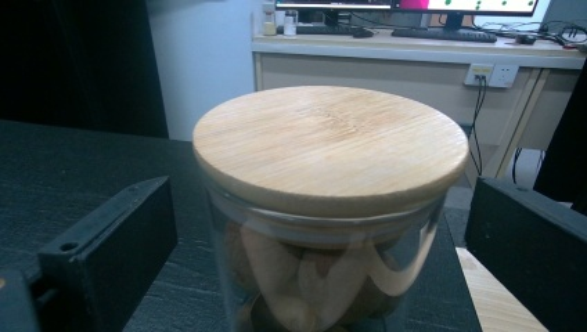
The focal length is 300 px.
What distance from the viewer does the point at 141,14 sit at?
50.45 inches

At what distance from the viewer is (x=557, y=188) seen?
3.831ft

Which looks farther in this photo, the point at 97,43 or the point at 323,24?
the point at 323,24

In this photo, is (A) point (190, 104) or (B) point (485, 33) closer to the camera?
(B) point (485, 33)

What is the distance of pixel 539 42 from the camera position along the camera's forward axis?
1.263 metres

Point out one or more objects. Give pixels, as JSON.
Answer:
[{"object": "jar", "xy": [328, 208]}]

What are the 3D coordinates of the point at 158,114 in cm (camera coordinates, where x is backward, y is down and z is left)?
(-150.0, -25.8, 67.2)

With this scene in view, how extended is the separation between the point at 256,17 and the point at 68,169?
1.370 meters

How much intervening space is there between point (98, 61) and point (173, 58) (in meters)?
0.346

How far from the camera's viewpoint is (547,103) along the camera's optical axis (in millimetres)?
1267

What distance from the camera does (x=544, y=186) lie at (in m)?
1.185

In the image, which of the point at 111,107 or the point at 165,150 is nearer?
the point at 165,150

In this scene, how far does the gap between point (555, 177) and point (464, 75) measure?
21.11 inches

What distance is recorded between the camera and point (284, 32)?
1520mm

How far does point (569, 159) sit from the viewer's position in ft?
3.614

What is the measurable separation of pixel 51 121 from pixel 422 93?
1777mm

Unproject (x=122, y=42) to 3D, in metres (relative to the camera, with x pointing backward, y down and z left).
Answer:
(-1.320, -0.547, 0.753)

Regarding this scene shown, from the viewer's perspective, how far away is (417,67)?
133.5 cm
